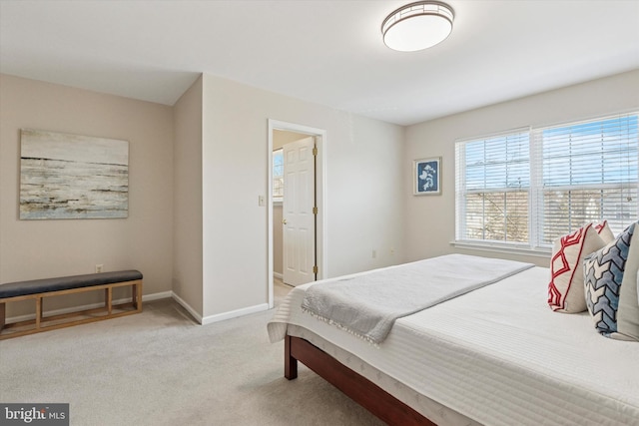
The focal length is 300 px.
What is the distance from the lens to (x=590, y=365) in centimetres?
94

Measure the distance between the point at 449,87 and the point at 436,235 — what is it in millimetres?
2093

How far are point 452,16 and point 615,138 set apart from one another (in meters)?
2.35

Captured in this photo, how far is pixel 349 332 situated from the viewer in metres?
1.47

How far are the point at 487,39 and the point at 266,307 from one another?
10.6 feet

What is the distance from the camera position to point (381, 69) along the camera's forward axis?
2871 millimetres

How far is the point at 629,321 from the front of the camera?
1.10m

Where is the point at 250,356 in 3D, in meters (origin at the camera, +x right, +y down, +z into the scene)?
(-0.53, 1.09, 2.29)

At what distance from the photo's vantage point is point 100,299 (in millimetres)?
3436

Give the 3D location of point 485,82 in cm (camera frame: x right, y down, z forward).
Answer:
(174, -137, 316)

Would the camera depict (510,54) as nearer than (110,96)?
Yes

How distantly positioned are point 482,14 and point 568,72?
5.18 ft

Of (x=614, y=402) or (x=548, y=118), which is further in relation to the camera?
(x=548, y=118)

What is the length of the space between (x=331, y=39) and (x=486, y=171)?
2.80 meters

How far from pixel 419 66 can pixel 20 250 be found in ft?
14.1

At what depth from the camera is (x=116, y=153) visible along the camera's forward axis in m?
3.50

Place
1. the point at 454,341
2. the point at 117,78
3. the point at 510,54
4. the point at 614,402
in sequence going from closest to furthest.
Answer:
the point at 614,402
the point at 454,341
the point at 510,54
the point at 117,78

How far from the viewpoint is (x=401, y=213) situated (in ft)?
15.9

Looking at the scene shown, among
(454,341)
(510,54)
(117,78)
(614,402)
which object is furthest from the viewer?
(117,78)

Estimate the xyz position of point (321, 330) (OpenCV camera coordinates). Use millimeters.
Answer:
(14, 642, 1641)

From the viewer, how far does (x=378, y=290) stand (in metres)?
1.72

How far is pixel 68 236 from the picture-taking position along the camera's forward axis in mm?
3242
